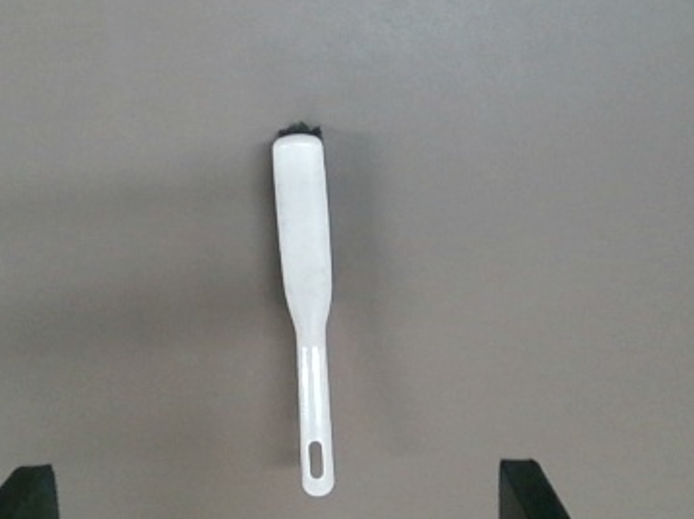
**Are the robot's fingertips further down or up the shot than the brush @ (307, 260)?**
down

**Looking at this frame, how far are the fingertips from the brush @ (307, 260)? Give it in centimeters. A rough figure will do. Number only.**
42

